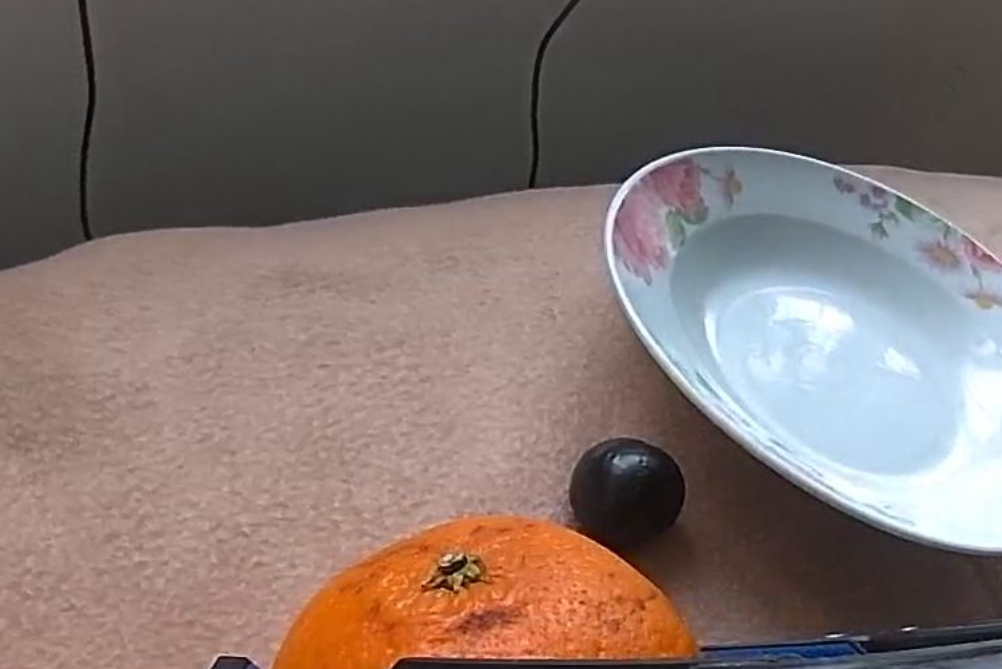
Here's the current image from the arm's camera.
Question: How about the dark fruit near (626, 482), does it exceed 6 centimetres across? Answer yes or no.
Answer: no

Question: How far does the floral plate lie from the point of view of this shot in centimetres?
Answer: 26.7 centimetres

